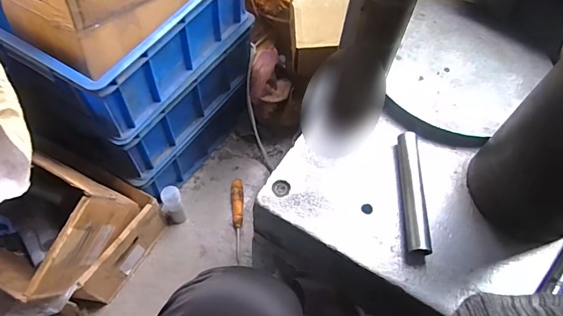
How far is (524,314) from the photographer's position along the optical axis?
0.885 feet

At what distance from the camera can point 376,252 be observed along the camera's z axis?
435mm

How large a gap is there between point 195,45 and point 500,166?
55.3 centimetres

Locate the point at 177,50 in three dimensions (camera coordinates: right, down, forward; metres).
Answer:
(-0.183, -0.189, 0.702)

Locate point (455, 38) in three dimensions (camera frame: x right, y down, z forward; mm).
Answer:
(259, -178, 596)

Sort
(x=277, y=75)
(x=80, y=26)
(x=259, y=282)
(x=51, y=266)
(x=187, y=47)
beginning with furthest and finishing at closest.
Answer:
1. (x=277, y=75)
2. (x=187, y=47)
3. (x=51, y=266)
4. (x=80, y=26)
5. (x=259, y=282)

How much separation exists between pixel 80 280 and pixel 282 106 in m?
0.573

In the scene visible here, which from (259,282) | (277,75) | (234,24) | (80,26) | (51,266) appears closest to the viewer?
(259,282)

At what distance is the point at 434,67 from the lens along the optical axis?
1.843 feet

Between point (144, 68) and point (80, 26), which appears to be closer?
point (80, 26)

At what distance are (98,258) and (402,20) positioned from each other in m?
0.657

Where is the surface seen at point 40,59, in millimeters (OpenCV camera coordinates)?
(-359, -147, 596)

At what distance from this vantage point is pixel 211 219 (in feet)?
3.016

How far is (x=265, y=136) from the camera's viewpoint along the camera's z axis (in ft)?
3.313

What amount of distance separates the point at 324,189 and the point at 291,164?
0.166 feet

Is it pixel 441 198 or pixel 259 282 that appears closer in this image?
pixel 259 282

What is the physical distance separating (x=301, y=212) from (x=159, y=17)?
0.429 m

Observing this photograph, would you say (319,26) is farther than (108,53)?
Yes

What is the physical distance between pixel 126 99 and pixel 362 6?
0.415m

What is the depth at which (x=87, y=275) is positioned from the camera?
0.723m

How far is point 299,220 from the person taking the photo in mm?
449

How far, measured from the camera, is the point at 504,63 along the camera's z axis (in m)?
0.573

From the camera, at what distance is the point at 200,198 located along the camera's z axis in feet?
3.121
